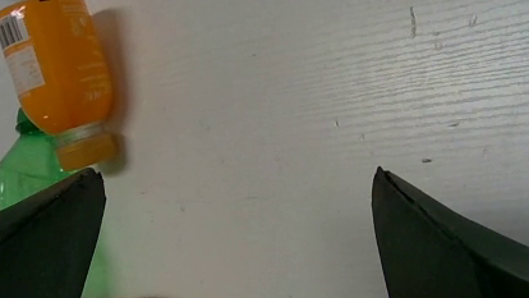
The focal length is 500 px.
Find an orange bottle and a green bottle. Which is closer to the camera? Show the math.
Orange bottle: at (51, 50), depth: about 33.1 cm
Green bottle: at (30, 168), depth: about 38.3 cm
Depths: 33.1 < 38.3
Answer: orange bottle
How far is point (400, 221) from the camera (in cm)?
12.4
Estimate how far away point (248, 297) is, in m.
0.302
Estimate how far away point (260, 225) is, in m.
0.299
